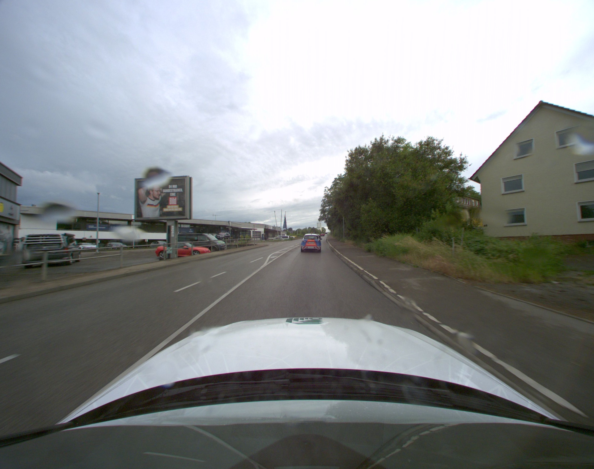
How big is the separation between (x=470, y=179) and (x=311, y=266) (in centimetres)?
1654

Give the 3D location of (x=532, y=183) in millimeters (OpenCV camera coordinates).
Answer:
(18122, -3829, 17406)

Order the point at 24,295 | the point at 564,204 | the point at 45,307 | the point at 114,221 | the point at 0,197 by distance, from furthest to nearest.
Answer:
1. the point at 114,221
2. the point at 564,204
3. the point at 0,197
4. the point at 24,295
5. the point at 45,307

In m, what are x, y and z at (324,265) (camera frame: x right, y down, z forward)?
(1.15, 1.56, 11.01)

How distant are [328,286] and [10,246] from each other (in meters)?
22.7

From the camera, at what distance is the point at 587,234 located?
1520cm

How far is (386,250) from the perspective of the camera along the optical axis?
1283 centimetres

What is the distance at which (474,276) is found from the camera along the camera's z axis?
6.65 metres

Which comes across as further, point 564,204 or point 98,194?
point 98,194

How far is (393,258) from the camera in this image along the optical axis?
1154 centimetres

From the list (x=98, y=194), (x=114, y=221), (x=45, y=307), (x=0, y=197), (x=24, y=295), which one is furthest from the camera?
(x=114, y=221)

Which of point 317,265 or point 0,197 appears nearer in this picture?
point 317,265

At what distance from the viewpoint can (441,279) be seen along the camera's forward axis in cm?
659

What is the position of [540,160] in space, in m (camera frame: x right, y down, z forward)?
(18.39, -5.48, 17.03)

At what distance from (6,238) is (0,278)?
29.6 feet

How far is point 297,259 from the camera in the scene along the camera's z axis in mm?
13408

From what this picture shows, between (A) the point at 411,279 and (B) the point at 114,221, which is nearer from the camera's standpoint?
(A) the point at 411,279

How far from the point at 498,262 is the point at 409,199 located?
968 cm

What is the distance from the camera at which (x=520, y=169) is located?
17976 mm

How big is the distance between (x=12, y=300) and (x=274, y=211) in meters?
47.2

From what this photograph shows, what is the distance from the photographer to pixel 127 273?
821 centimetres

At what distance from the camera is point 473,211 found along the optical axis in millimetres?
29762

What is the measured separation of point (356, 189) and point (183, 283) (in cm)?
1832
